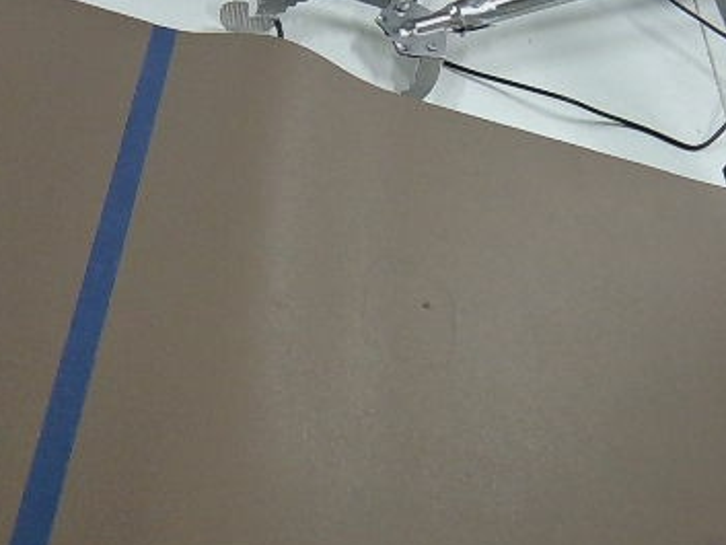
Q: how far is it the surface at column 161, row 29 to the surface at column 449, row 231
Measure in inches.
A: Straight line: 5.9 inches.
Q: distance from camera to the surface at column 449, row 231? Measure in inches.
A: Around 15.8 inches.
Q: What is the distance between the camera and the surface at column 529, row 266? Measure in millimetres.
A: Roughly 406 millimetres from the viewpoint.
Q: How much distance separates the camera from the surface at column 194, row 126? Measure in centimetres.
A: Maybe 39.1 centimetres.
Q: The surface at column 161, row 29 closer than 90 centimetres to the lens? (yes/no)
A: Yes
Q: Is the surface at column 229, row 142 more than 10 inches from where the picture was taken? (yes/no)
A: Yes
